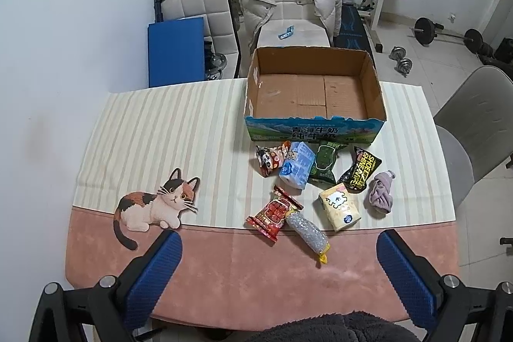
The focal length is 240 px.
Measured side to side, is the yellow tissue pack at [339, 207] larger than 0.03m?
Yes
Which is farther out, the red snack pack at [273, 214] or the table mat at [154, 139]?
The table mat
